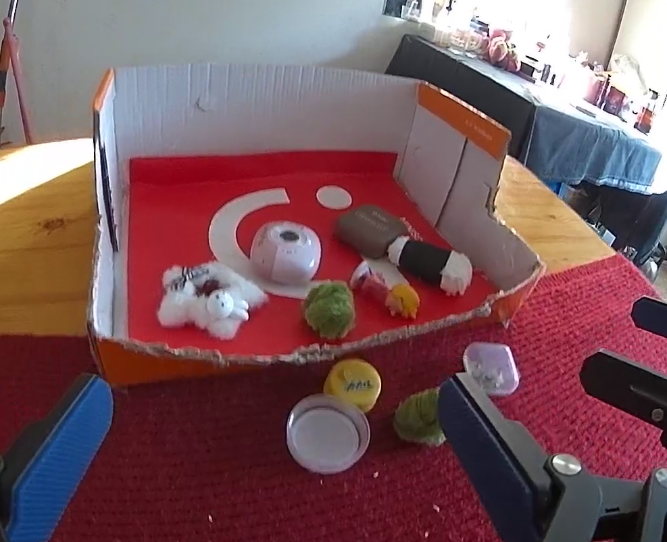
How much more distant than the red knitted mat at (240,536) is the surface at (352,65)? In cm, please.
roughly 118.4 centimetres
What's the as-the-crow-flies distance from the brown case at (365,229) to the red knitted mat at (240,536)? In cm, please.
roughly 23.4 centimetres
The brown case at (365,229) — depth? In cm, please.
roughly 32.1 centimetres
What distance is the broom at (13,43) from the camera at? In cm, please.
roughly 75.6 centimetres
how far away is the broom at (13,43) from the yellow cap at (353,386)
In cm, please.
roughly 123.5 centimetres
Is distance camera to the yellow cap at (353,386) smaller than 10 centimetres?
no
